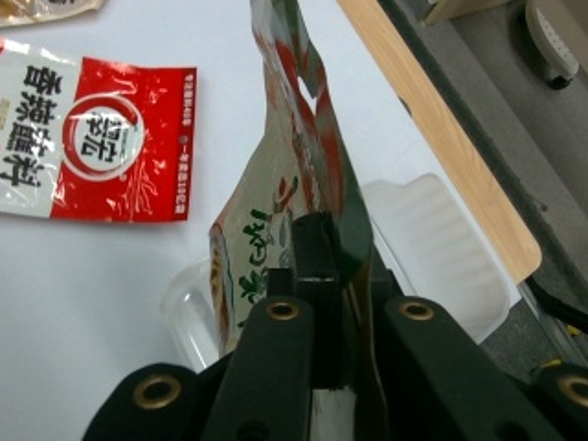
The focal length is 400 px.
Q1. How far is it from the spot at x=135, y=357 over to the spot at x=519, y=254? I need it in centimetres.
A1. Straight line: 42.7 centimetres.

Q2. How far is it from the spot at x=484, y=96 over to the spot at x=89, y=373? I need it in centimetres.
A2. Straight line: 157.9 centimetres.

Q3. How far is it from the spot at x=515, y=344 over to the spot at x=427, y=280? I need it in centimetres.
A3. Straight line: 99.2 centimetres.

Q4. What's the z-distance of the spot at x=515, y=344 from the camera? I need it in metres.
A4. It's roughly 1.160 metres from the lens.

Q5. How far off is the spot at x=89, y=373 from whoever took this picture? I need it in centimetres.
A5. Somewhere near 27.2 centimetres.

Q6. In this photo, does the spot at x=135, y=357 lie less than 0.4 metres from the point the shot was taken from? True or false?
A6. true

